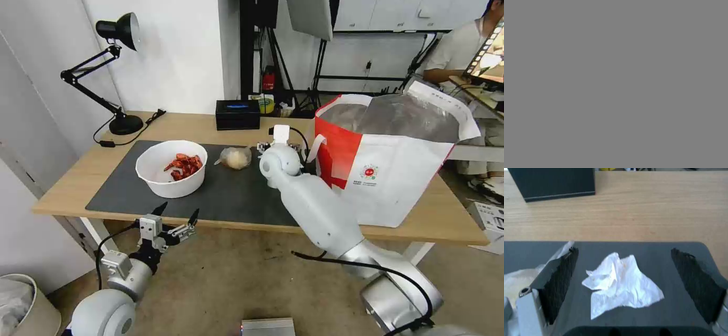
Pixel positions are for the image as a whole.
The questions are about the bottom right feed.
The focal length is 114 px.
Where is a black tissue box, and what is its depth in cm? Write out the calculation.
Position in the image: (553, 182)
Opposite edges: (516, 185), (594, 185)
Apparent size = 594 − 516 = 78 px
Real size ≈ 19.9 cm
Distance from the camera = focal length × real size ÷ apparent size = 114 × 19.9 ÷ 78 = 29.1 cm
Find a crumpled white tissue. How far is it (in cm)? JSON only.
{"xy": [620, 282], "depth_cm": 17.0}
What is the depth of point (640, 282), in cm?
18.0
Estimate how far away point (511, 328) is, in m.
0.065
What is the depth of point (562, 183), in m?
0.305
